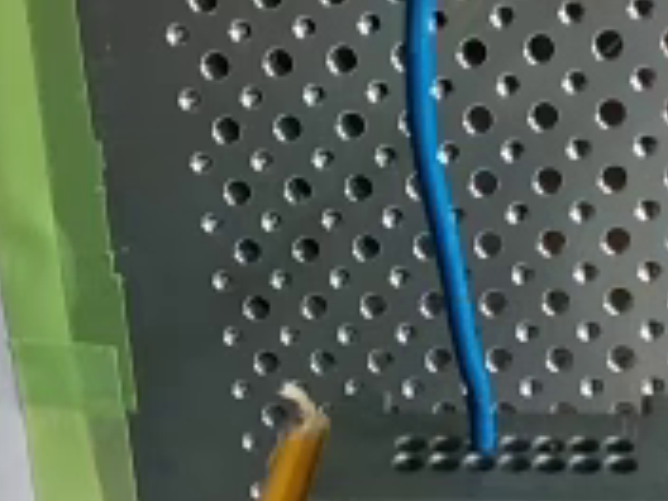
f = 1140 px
- Which sits closer to the camera, the surface at (552, 324) or the surface at (85, 457), in this frame?
- Out of the surface at (552, 324) and the surface at (85, 457), closest to the camera is the surface at (552, 324).
- What is the distance between the camera and the surface at (187, 81)?
- The depth of the surface at (187, 81) is 368 mm.
- camera distance: the surface at (210, 222) less than the surface at (666, 108)? Write 1 for yes and 0 for no.
- 0
- How far away from the viewer does the surface at (453, 370) sit?
- The surface at (453, 370) is at a depth of 376 mm.
- Can you tell how far the surface at (662, 286) is from the camera?
- In this image, the depth of the surface at (662, 286) is roughly 348 mm.
